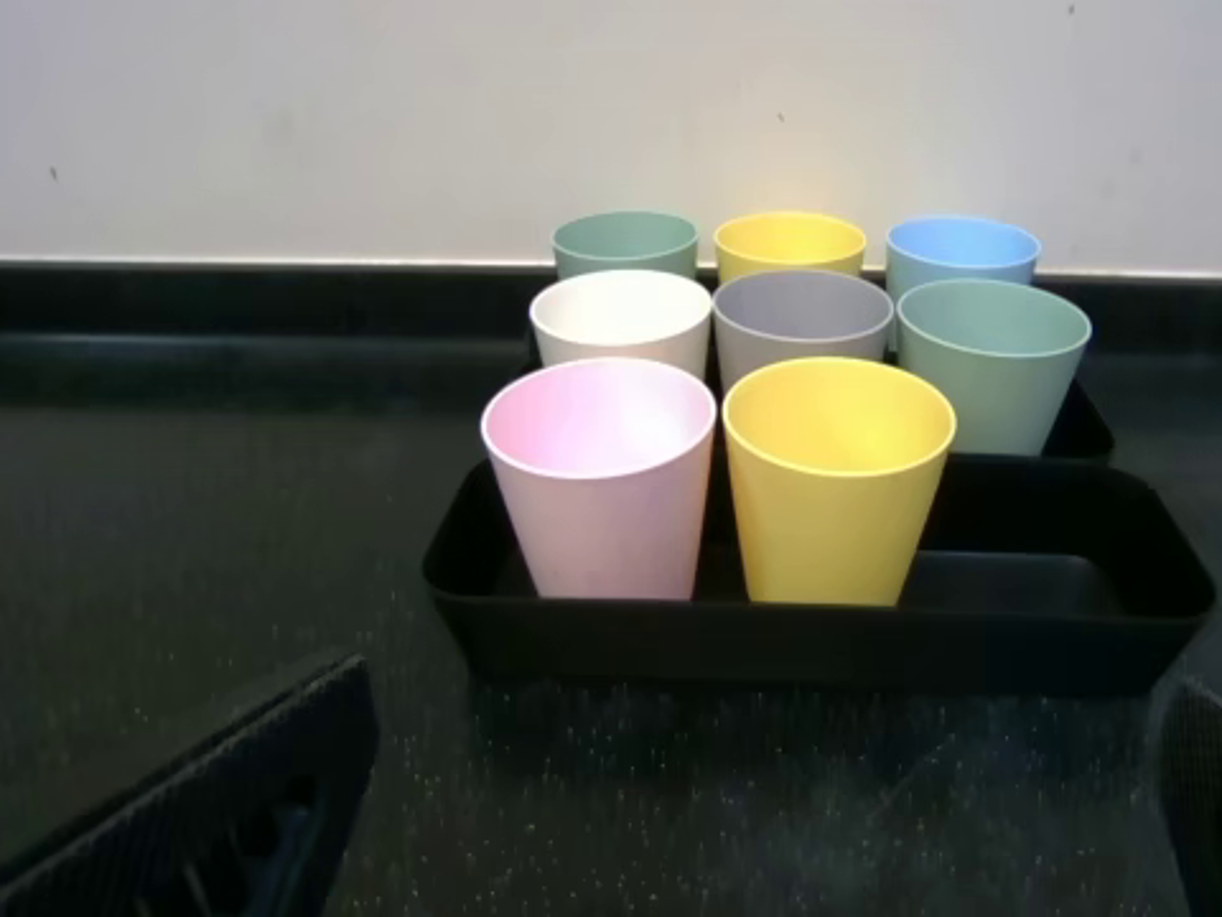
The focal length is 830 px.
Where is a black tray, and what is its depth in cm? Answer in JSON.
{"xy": [1027, 520], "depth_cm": 34.4}
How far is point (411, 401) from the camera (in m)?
0.471
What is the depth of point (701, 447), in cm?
26.6
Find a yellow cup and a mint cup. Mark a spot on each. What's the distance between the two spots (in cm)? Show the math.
Yellow cup: pixel (838, 424), depth ~ 31.3 cm
Mint cup: pixel (986, 322), depth ~ 39.6 cm
Difference across the image ~ 9.8 cm
Depth difference = 39.6 - 31.3 = 8.3 cm
Straight-line distance = sqrt(difference across the image**2 + depth difference**2) = sqrt(9.8**2 + 8.3**2) = 12.8 cm
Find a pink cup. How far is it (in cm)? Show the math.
Position in the image: (596, 429)
Edges: (599, 360), (599, 597)
Span in the image = 597 - 360 = 237 px
True span ~ 8.5 cm
Depth = focal length * true span / span in the image = 830 * 8.5 / 237 = 29.8 cm
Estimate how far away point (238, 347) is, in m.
0.530
